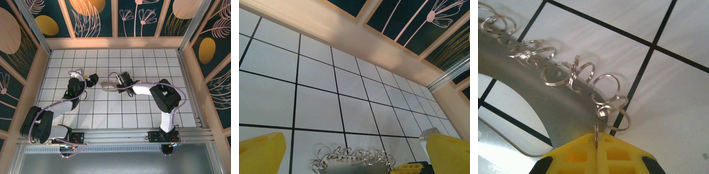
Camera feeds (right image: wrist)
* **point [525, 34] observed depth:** 12 centimeters
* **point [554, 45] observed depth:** 12 centimeters
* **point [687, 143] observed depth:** 10 centimeters
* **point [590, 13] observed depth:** 12 centimeters
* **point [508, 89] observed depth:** 11 centimeters
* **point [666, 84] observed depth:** 11 centimeters
